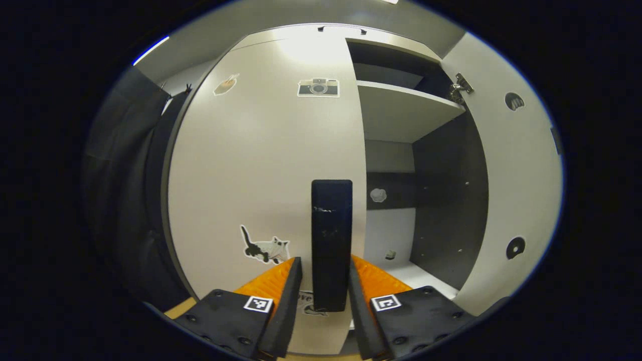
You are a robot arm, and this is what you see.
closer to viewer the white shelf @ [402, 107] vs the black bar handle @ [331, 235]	The black bar handle
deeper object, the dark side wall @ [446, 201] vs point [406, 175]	Point [406, 175]
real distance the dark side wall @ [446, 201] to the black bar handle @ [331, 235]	35.7 centimeters
